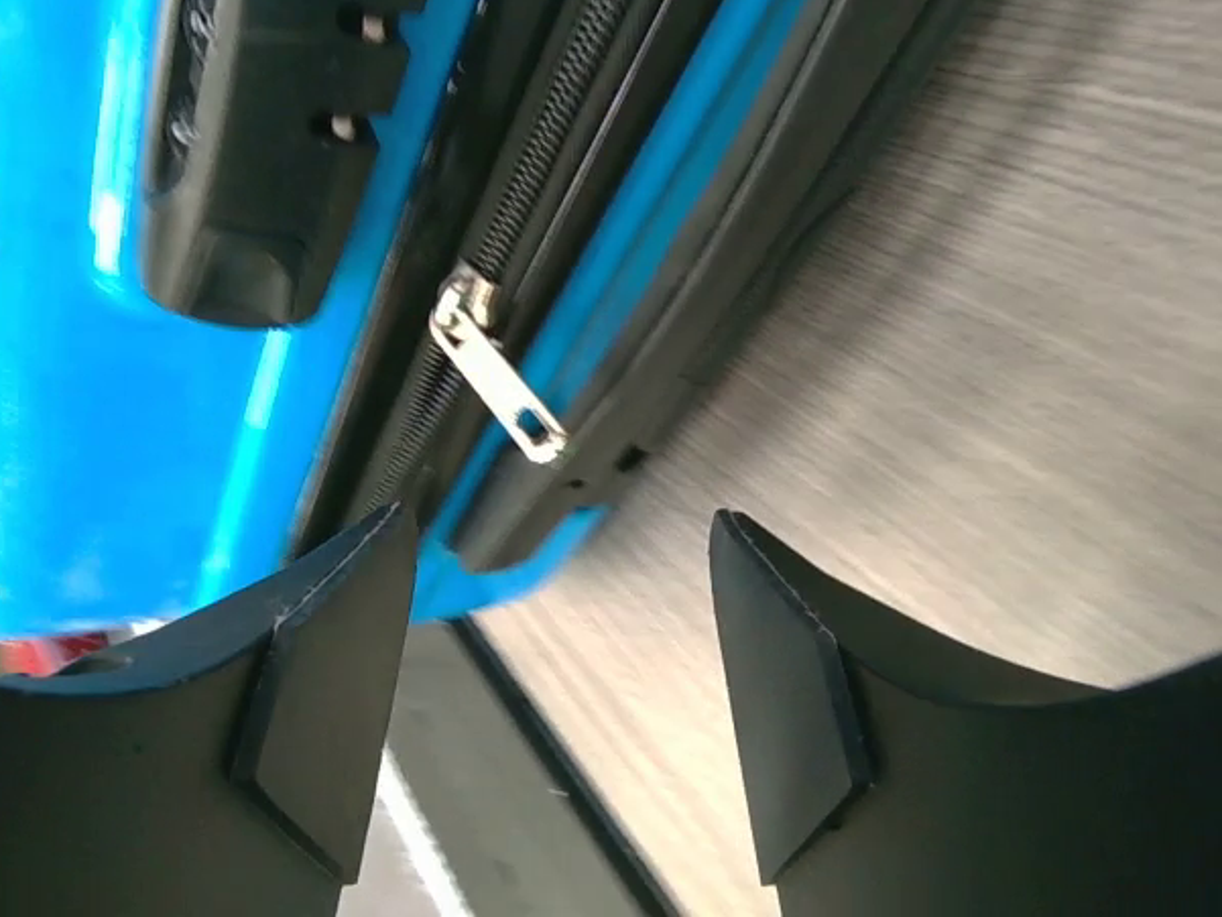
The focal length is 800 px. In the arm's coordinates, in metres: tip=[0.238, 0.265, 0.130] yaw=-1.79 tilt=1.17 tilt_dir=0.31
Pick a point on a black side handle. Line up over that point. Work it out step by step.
Black side handle: pixel (279, 51)
Going straight down, the gripper lands at: (879, 506)
Gap right in the picture ≈ 0.010 m, ignoring height (the point only appears left of the landing spot because of the viewpoint)
Gap up in the picture ≈ 0.068 m
Picture right, in the arm's axes = (cos(yaw), sin(yaw)) = (cos(-1.79), sin(-1.79)) = (-0.217, -0.976)
Picture up, in the arm's axes = (-sin(yaw), cos(yaw)) = (0.976, -0.217)
Move = gap right × picture right + gap up × picture up = 0.010 × (-0.217, -0.976) + 0.068 × (0.976, -0.217) = (0.064, -0.025) m
New position = tip + move = (0.238, 0.265) + (0.064, -0.025) = (0.302, 0.240) m
Distance to move = √(0.064² + (-0.025)²) = 0.069 m
Lined up already (within 0.02 m)? 0.069 ≥ 0.02, so no
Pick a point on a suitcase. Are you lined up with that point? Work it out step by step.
Suitcase: pixel (316, 234)
Going straight down, the gripper lands at: (879, 506)
Gap right in the picture ≈ -0.010 m
Gap up in the picture ≈ 0.049 m
Picture right, in the arm's axes = (cos(yaw), sin(yaw)) = (cos(-1.79), sin(-1.79)) = (-0.217, -0.976)
Picture up, in the arm's axes = (-sin(yaw), cos(yaw)) = (0.976, -0.217)
Move = gap right × picture right + gap up × picture up = -0.010 × (-0.217, -0.976) + 0.049 × (0.976, -0.217) = (0.050, -0.001) m
New position = tip + move = (0.238, 0.265) + (0.050, -0.001) = (0.288, 0.264) m
Distance to move = √(0.050² + (-0.001)²) = 0.050 m
Lined up (within 0.02 m)? 0.050 ≥ 0.02, so no
